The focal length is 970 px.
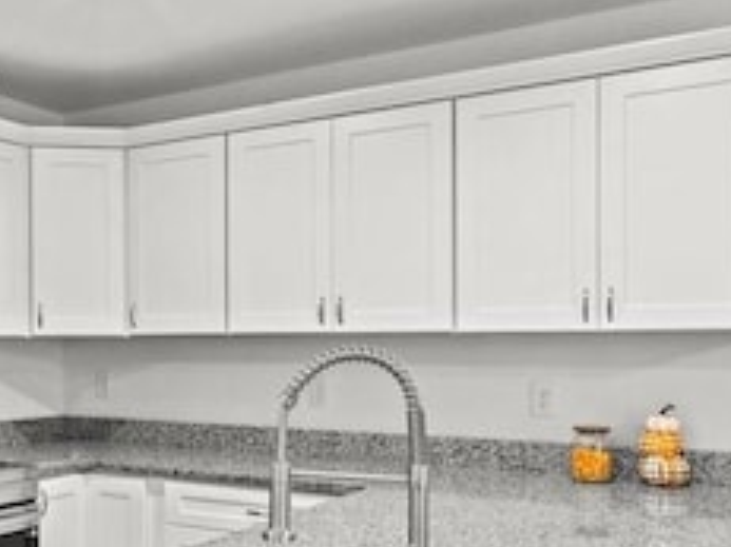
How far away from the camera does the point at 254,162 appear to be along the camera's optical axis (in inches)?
146

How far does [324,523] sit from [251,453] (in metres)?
1.67

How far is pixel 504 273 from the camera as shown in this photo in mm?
3341

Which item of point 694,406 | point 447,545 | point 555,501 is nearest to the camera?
point 447,545

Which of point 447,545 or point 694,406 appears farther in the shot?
point 694,406

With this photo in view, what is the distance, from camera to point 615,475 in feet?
10.9

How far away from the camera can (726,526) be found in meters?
2.44

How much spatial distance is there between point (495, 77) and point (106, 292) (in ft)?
5.46

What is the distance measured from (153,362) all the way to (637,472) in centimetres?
197

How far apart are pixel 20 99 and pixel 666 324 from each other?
274 centimetres

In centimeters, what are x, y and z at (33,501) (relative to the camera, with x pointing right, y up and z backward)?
(-115, -79, -316)

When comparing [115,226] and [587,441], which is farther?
[115,226]

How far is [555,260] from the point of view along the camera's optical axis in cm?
328

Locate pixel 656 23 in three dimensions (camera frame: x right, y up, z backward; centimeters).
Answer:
(89, 79, -352)

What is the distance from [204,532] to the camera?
3.32 metres

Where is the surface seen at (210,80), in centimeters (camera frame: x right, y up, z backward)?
(-66, 80, -406)

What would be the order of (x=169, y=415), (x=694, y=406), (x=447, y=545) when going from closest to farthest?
(x=447, y=545) → (x=694, y=406) → (x=169, y=415)

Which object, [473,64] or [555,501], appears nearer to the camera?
[555,501]

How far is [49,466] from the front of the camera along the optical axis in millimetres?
3286

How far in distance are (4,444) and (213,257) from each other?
123cm

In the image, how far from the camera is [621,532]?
2297 millimetres

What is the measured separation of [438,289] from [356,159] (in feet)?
1.80

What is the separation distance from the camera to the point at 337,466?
3646 millimetres
